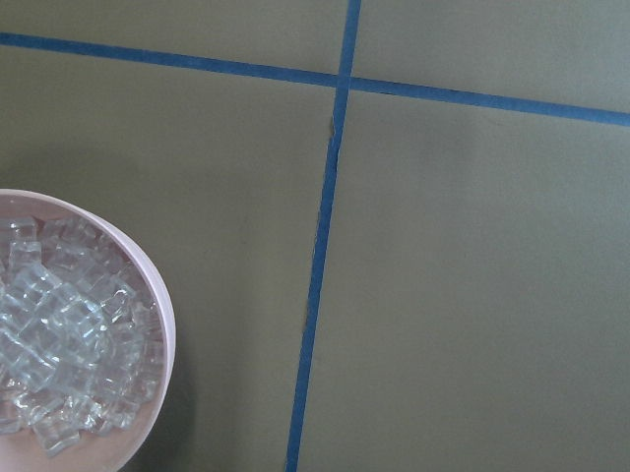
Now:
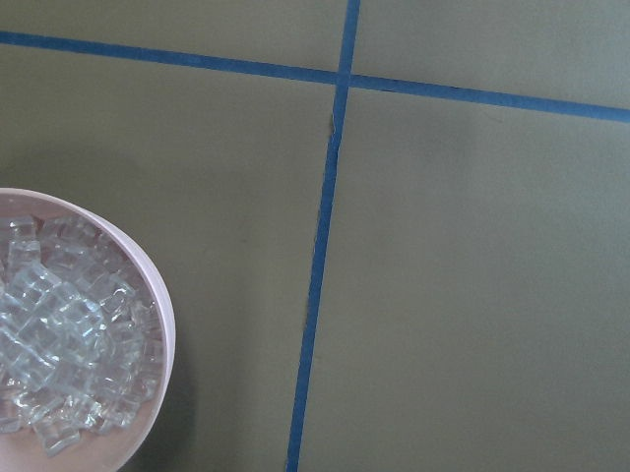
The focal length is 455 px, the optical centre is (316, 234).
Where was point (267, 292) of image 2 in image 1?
[267, 293]
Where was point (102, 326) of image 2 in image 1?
[103, 327]
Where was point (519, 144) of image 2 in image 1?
[518, 146]
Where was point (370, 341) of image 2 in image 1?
[369, 343]
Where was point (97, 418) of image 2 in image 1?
[97, 419]
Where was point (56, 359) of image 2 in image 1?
[56, 360]
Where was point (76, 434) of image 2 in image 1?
[76, 434]
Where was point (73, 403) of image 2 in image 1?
[73, 404]
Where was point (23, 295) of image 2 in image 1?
[23, 296]
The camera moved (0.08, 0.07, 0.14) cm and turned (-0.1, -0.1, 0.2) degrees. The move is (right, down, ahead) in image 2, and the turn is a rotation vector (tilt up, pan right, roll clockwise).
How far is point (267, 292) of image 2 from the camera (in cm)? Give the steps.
In image 1: (267, 293)
Lens distortion: small
Without the rotation = (267, 293) rotated by (0.1, 0.1, -0.2) degrees = (268, 292)
Parallax in x = 268 - 267 = 1 px, too small to triangulate
Depth: about 37.3 cm
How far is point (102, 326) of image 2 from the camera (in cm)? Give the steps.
In image 1: (103, 327)
Lens distortion: small
Without the rotation = (103, 327) rotated by (0.1, 0.1, -0.2) degrees = (104, 327)
Parallax in x = 104 - 102 = 2 px, too small to triangulate
Depth: about 31.9 cm
